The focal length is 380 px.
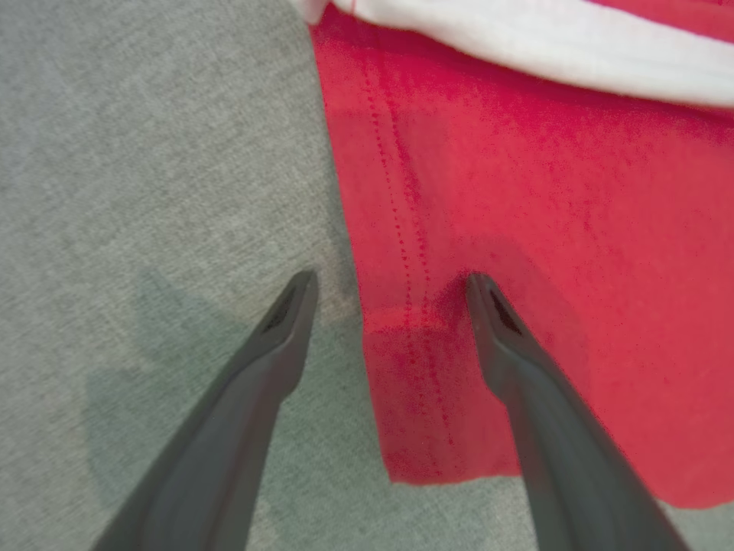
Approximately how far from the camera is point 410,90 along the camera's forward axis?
10.5cm

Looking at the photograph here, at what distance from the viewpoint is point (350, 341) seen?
0.376 feet

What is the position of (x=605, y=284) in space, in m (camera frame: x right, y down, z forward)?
(0.073, 0.003, 0.111)

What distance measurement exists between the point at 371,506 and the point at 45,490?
10.1cm

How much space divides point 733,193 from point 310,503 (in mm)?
165

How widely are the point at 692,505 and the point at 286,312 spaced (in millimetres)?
150

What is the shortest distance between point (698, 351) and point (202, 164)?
0.164 m

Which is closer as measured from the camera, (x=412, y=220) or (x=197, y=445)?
(x=197, y=445)

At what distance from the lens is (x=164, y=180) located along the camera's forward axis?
10.9cm

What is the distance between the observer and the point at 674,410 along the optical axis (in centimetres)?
11.5

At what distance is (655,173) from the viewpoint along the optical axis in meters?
0.109

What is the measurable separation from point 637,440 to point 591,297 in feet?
0.163

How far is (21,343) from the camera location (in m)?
0.111

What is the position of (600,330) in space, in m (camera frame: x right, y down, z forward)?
(0.072, 0.017, 0.113)

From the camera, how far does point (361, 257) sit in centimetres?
10.9

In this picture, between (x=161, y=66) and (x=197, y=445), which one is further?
(x=161, y=66)

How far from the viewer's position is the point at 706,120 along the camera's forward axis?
0.107 m

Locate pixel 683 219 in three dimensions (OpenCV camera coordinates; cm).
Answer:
(9.8, -1.7, 11.0)

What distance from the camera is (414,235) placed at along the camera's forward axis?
0.352 feet

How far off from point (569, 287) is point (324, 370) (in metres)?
0.079

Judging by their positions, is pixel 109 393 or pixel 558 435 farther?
pixel 109 393
